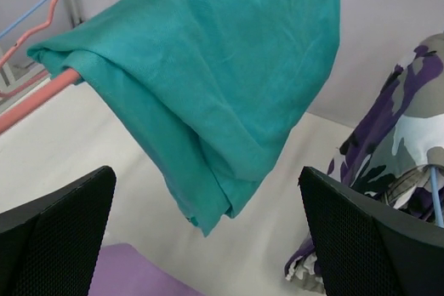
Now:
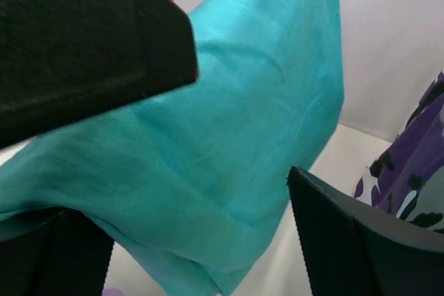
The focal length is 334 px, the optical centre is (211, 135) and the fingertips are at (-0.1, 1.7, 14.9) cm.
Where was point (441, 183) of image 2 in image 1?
[387, 144]
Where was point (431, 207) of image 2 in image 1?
[379, 162]
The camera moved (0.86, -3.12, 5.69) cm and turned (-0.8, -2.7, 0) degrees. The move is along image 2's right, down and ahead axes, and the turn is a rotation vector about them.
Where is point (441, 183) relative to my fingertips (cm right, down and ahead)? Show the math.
Same point in image 1: (387, 144)
Lens distortion: small
Corrected for the turn = (387, 144) rotated by (0.8, 2.7, 0) degrees = (408, 140)
Parallax in y = 140 - 183 = -43 px
Pixels from centre = 140 - 135 = 5 px
Depth = (focal length * move down - pixels from centre * move ahead) / parallax = (334 * (-3.12) - 5 * 5.69) / (-43) = (-1042.08 - 28.45) / (-43) = -1070.53 / (-43) = 24.9 cm
Right of the camera: about 17.4 cm
Down from the camera: about 3.6 cm
Offset = (right, down, depth) - fingertips = (17.4, 3.6, 24.9) - (-0.1, 1.7, 14.9) = (17.5, 1.9, 10.0) cm
Between the fingers? no
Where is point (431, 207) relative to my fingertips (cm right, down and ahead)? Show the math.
Same point in image 1: (379, 162)
Lens distortion: small
Corrected for the turn = (379, 162) rotated by (0.8, 2.7, 0) degrees = (399, 158)
Parallax in y = 158 - 207 = -49 px
Pixels from centre = 158 - 135 = 23 px
Depth = (focal length * move down - pixels from centre * move ahead) / parallax = (334 * (-3.12) - 23 * 5.69) / (-49) = (-1042.08 - 130.87) / (-49) = -1172.95 / (-49) = 23.9 cm
Right of the camera: about 16.0 cm
Down from the camera: about 5.3 cm
Offset = (right, down, depth) - fingertips = (16.0, 5.3, 23.9) - (-0.1, 1.7, 14.9) = (16.1, 3.6, 9.0) cm
Between the fingers? no
